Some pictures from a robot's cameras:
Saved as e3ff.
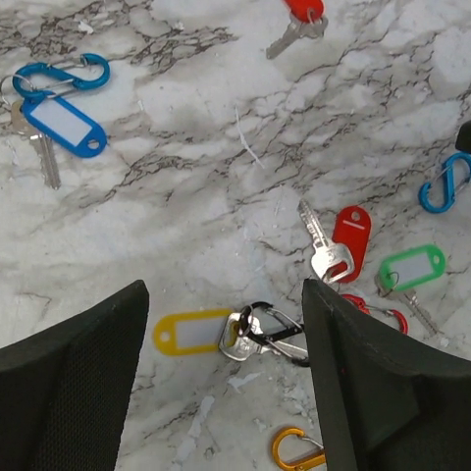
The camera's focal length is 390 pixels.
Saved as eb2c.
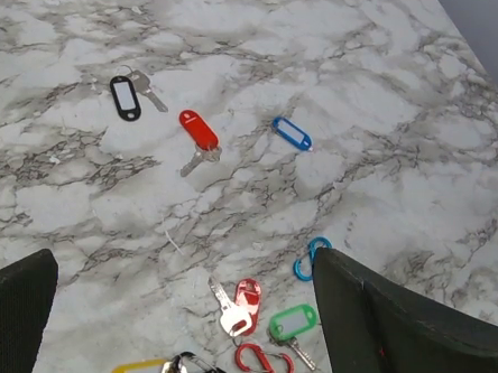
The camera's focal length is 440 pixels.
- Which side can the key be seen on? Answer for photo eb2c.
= left
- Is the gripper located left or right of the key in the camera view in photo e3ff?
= left
